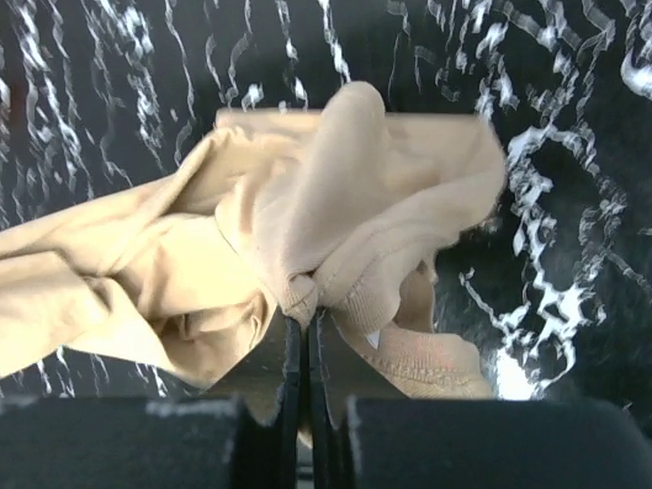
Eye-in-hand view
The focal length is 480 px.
measured depth of the point at (632, 15): 310 mm
the point at (491, 351) depth (from camera): 350 mm
camera depth of the point at (118, 363): 469 mm
camera-to-point at (84, 382) distance: 487 mm
